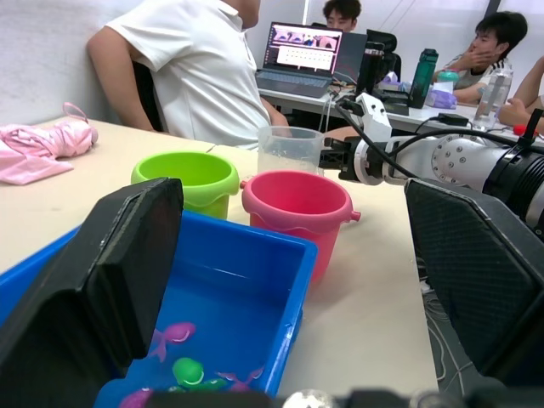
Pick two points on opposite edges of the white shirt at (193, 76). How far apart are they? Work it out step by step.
Actual span ≈ 31.4 cm
Edge pixels: (157, 97), (247, 46)
Span in the image = √((247 − 157)² + (97 − 46)²) = 103 px
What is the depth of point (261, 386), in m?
0.178
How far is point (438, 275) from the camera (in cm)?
8.1
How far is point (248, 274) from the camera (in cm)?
31.3
